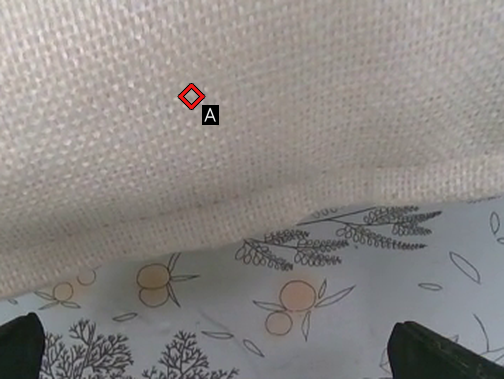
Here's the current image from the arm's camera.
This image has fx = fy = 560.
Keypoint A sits 73 mm from the gripper's fingertips.
